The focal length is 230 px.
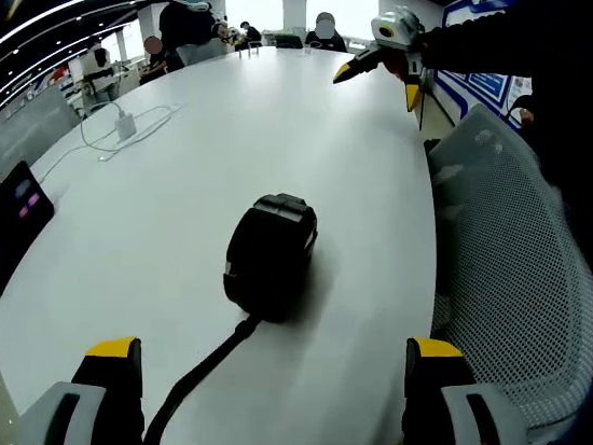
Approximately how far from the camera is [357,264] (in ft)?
0.711

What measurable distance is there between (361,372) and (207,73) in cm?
107.7

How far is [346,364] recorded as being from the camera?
0.154 m

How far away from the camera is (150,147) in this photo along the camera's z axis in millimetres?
360

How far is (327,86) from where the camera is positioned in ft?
1.987

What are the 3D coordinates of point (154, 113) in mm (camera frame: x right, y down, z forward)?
(-377, -305, 482)

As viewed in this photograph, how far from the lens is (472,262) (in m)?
0.205

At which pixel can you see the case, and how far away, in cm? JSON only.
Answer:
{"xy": [271, 253], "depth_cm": 12.9}

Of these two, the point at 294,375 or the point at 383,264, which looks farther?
the point at 383,264

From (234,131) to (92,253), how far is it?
30.9 centimetres

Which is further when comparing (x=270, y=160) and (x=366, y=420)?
(x=270, y=160)

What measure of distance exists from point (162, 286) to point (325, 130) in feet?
1.184

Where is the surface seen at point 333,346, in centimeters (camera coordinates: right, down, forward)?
(3.2, 10.0, 16.4)

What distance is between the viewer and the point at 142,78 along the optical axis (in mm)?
2302

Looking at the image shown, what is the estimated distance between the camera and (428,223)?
26.0 centimetres

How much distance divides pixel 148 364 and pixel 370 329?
197 mm

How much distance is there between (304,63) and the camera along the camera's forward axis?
0.901 metres

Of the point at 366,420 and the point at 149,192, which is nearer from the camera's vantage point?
the point at 366,420

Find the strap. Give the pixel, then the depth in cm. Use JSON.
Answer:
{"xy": [196, 379], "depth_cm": 13.5}
